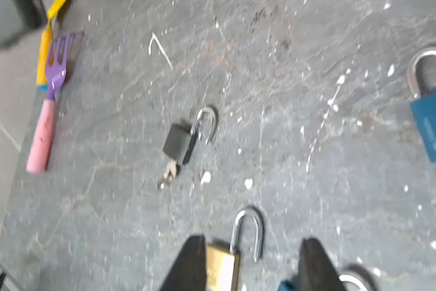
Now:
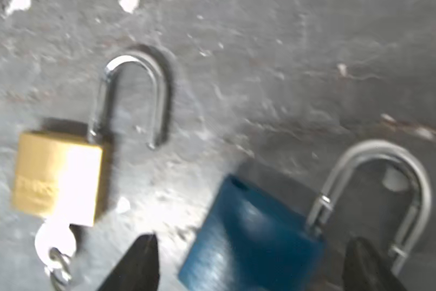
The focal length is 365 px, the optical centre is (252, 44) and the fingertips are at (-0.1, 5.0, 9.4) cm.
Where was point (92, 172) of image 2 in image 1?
[230, 269]
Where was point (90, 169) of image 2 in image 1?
[229, 267]
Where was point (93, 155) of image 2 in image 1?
[231, 260]
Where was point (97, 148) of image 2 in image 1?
[232, 257]
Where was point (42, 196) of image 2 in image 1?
[211, 278]
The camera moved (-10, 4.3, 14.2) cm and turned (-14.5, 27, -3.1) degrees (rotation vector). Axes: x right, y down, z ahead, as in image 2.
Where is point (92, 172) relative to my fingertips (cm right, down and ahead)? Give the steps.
In image 1: (230, 269)
Lens distortion: small
Without the rotation = (230, 269) rotated by (14.5, -27, 3.1) degrees = (41, 173)
Shift in x = 41 - 92 = -51 px
Pixels from centre = 41 - 252 = -211 px
Depth = (focal length · move right - pixels from centre · move ahead) / shift = (365 · (-10) - (-211) · 14.2) / (-51) = (-3650 - (-2996.2)) / (-51) = -653.8 / (-51) = 12.8 cm
Right of the camera ≈ -5.6 cm
Down from the camera ≈ 4.1 cm
From the fingertips = (right, down, depth) - fingertips = (-5.6, 4.1, 12.8) - (-0.1, 5.0, 9.4) = (-5.5, -0.9, 3.4) cm
Between the fingers? no
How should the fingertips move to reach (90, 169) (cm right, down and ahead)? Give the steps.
In image 1: (229, 267)
Lens distortion: small
Without the rotation = (229, 267) rotated by (14.5, -27, 3.1) degrees = (40, 171)
Shift in x = 40 - 90 = -50 px
Pixels from centre = 40 - 252 = -212 px
Depth = (focal length · move right - pixels from centre · move ahead) / shift = (365 · (-10) - (-212) · 14.2) / (-50) = (-3650 - (-3010.4)) / (-50) = -639.6 / (-50) = 12.8 cm
Right of the camera ≈ -5.7 cm
Down from the camera ≈ 4.1 cm
From the fingertips = (right, down, depth) - fingertips = (-5.7, 4.1, 12.8) - (-0.1, 5.0, 9.4) = (-5.6, -0.9, 3.4) cm
Between the fingers? no
